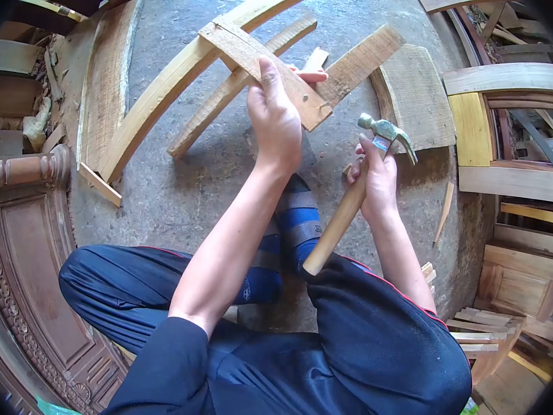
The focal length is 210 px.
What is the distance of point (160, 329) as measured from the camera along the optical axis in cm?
21.0

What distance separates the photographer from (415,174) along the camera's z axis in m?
0.550

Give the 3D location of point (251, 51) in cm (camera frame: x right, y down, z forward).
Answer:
(-3.0, -19.3, 20.9)

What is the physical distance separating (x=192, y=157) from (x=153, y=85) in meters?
0.274

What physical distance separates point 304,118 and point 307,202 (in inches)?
11.06

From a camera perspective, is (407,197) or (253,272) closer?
(253,272)

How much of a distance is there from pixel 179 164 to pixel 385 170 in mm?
456

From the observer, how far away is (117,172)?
0.269 metres

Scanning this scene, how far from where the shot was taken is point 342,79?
223mm

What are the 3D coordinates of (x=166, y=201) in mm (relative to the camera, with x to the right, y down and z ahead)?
(-287, -16, 504)

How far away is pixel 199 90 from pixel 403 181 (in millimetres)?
621

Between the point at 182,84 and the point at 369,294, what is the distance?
0.365 metres

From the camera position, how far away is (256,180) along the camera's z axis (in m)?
0.240

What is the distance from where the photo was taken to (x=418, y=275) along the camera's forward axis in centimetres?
26.7

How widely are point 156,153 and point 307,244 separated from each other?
439 mm

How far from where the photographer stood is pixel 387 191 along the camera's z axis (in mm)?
284

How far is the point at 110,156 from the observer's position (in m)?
0.251

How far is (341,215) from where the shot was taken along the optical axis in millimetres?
337

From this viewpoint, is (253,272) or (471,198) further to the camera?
(471,198)

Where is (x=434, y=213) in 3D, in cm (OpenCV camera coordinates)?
(53.5, 2.0, 57.7)
